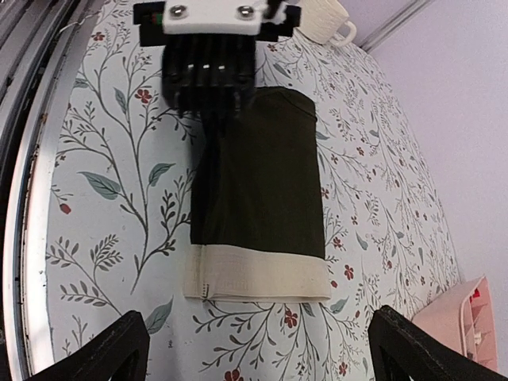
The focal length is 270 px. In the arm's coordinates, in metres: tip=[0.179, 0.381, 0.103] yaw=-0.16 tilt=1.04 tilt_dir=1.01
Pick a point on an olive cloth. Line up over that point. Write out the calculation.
Olive cloth: pixel (258, 234)
Going straight down, the gripper lands at: (182, 321)
Offset right in the picture ≈ 0.055 m
Offset up in the picture ≈ 0.069 m
Picture right, in the arm's axes = (cos(yaw), sin(yaw)) = (cos(-0.16), sin(-0.16)) = (0.987, -0.159)
Picture up, in the arm's axes = (-sin(yaw), cos(yaw)) = (0.159, 0.987)
Move = offset right × picture right + offset up × picture up = 0.055 × (0.987, -0.159) + 0.069 × (0.159, 0.987) = (0.065, 0.059) m
Goal = tip + move = (0.179, 0.381) + (0.065, 0.059) = (0.244, 0.440) m
Length of the move = √(0.065² + 0.059²) = 0.088 m
Lined up before the move (within 0.02 m)? 0.088 ≥ 0.02, so no
